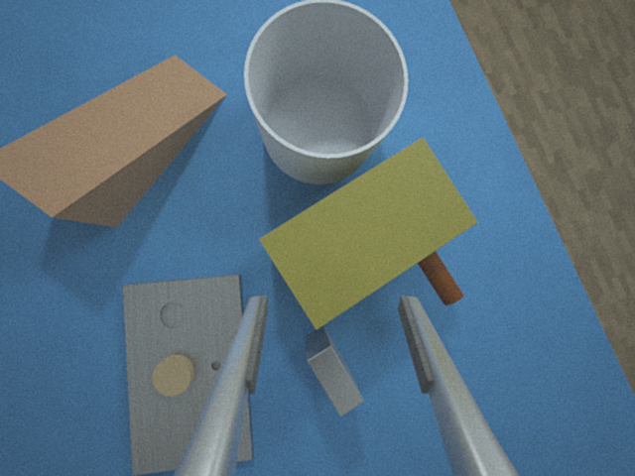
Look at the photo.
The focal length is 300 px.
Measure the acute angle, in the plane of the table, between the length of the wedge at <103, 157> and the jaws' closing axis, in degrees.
53
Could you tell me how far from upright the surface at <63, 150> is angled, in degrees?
65
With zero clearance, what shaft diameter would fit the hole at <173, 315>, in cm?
2.4
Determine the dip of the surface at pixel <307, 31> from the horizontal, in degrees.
89
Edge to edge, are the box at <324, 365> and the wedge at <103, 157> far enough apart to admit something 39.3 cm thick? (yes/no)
no
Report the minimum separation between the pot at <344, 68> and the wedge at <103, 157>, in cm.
4.1
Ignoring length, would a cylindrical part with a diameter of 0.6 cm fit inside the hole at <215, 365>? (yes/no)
yes
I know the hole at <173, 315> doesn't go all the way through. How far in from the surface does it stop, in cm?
0.4
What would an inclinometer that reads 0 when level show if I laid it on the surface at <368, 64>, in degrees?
88
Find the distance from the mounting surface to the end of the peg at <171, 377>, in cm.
0.9
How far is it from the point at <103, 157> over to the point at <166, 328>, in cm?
15.3
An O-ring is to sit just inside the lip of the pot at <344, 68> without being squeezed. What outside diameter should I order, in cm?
11.1
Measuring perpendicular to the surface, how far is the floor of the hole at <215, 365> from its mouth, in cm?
0.6
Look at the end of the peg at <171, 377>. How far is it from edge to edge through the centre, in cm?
3.2
